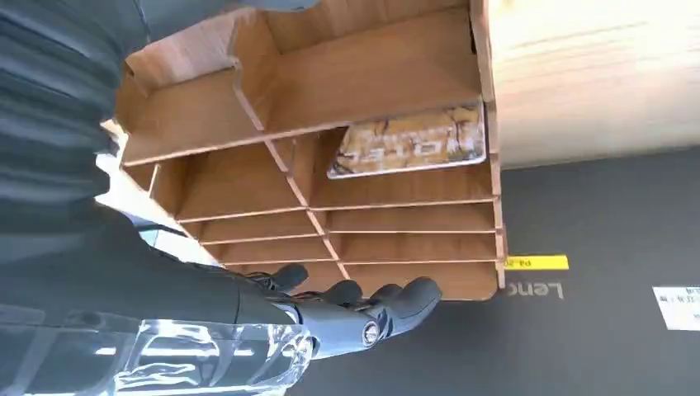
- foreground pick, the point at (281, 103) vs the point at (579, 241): The point at (281, 103).
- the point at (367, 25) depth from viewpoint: 16 cm.
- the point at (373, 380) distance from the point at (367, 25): 23 cm.
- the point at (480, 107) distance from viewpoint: 13 cm.
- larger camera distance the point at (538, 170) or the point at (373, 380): The point at (538, 170).
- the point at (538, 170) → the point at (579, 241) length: 8 cm.
